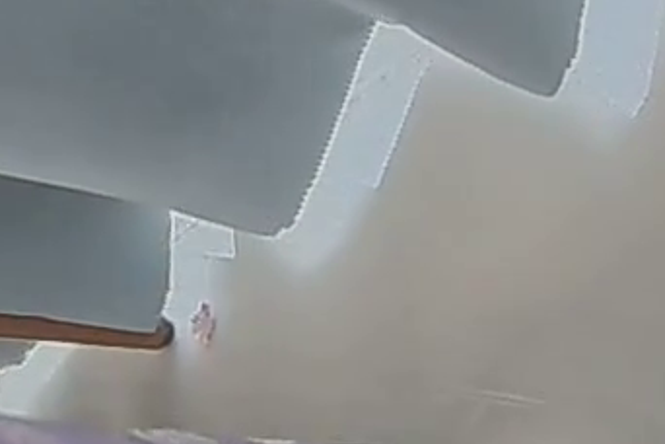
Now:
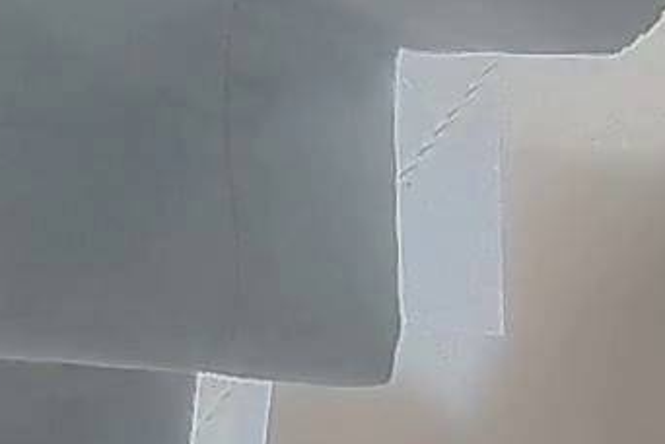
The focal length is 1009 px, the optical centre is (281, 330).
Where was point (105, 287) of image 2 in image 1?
out of view
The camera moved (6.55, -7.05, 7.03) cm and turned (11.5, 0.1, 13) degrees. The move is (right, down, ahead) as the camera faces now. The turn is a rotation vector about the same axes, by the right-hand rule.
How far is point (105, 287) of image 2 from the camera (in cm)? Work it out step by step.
Same point in image 1: out of view, so can't triangulate
Depth by eye ≈ 33.2 cm
